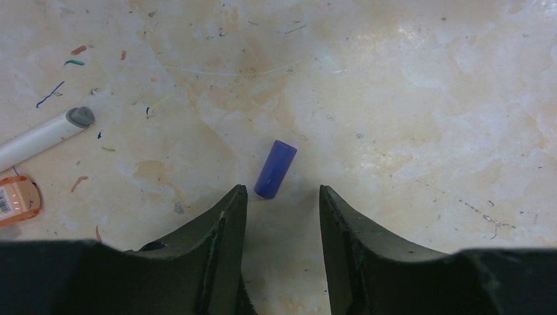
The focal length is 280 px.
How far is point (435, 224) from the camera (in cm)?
15.3
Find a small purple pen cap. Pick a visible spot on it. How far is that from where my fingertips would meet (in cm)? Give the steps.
Where the fingertips would meet: pixel (283, 194), depth ≈ 14.9 cm
Small purple pen cap: pixel (283, 151), depth ≈ 15.2 cm
Forward = object depth - fingertip depth = 15.2 - 14.9 = 0.3 cm
Right of the fingertips ≈ 0.0 cm
Down from the fingertips ≈ -2.3 cm
Straight-line distance = sqrt(forward^2 + right^2 + down^2) = sqrt(0.3^2 + 0.0^2 + (-2.3)^2) = 2.3 cm
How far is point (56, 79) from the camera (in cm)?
16.6
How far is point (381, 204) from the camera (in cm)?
15.5
